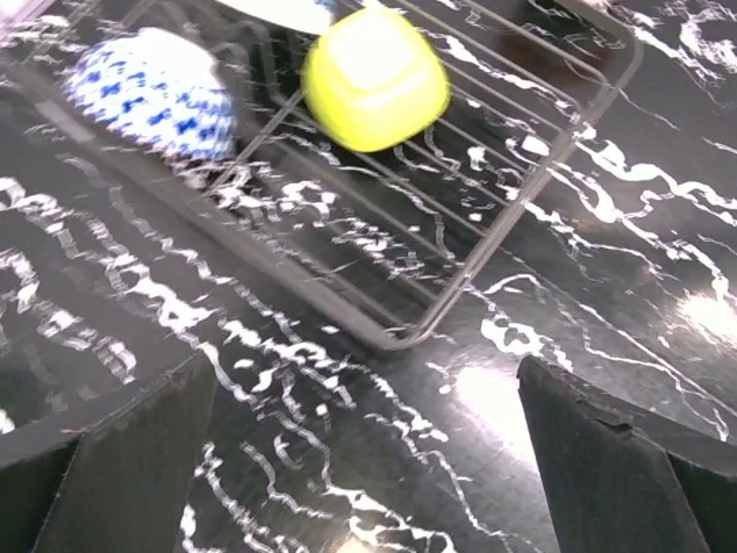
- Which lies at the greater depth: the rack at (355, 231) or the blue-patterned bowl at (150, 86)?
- Probably the rack.
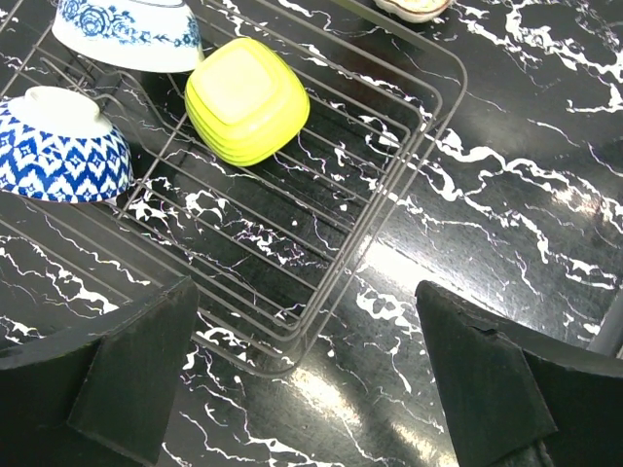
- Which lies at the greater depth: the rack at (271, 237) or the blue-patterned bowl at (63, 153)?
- Probably the rack.
